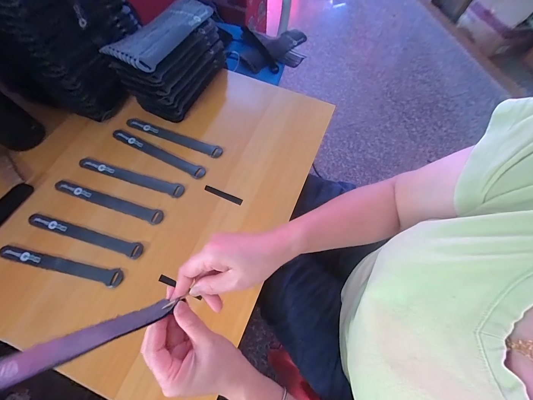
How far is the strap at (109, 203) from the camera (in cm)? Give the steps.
Edges: (54, 185), (163, 219)
True size ~ 19.3 cm
Size in pixels = sqrt((163 - 54)**2 + (219 - 185)**2) = 114 px
Focal length ~ 250 px
Depth = focal length * true size / size in pixels = 250 * 19.3 / 114 = 42.3 cm
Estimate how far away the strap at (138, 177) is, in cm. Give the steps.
Edges: (81, 159), (183, 193)
True size ~ 19.0 cm
Size in pixels = sqrt((183 - 81)**2 + (193 - 159)**2) = 108 px
Depth = focal length * true size / size in pixels = 250 * 19.0 / 108 = 44.0 cm
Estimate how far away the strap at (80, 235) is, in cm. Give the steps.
Edges: (28, 220), (143, 252)
True size ~ 19.1 cm
Size in pixels = sqrt((143 - 28)**2 + (252 - 220)**2) = 119 px
Depth = focal length * true size / size in pixels = 250 * 19.1 / 119 = 40.1 cm
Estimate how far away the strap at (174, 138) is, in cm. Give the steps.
Edges: (126, 122), (221, 154)
True size ~ 19.3 cm
Size in pixels = sqrt((221 - 126)**2 + (154 - 122)**2) = 100 px
Depth = focal length * true size / size in pixels = 250 * 19.3 / 100 = 48.2 cm
